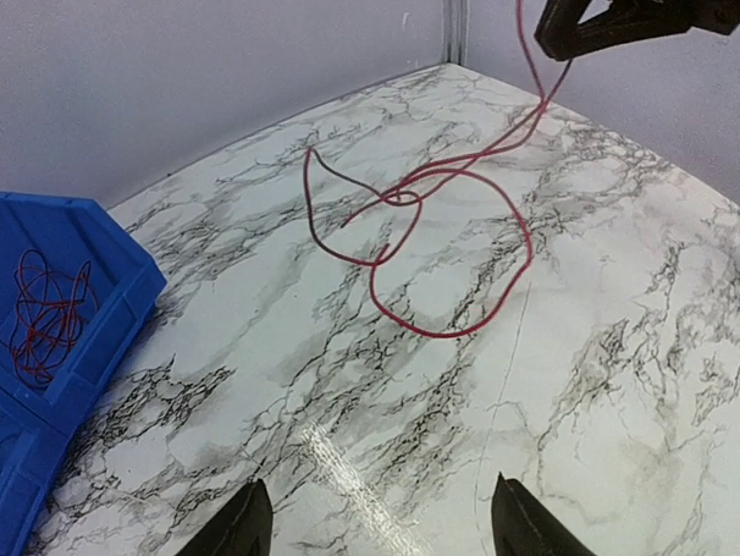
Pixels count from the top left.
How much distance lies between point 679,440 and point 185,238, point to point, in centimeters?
46.7 centimetres.
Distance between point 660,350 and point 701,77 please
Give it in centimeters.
38.5 centimetres.
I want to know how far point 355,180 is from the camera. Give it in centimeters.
42.8 centimetres.
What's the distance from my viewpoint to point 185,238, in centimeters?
39.4 centimetres.
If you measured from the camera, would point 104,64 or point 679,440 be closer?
Point 679,440.
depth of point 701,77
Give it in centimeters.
36.5 centimetres.
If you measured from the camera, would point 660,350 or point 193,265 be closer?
Point 660,350.
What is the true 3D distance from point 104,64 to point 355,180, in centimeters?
33.4 centimetres.
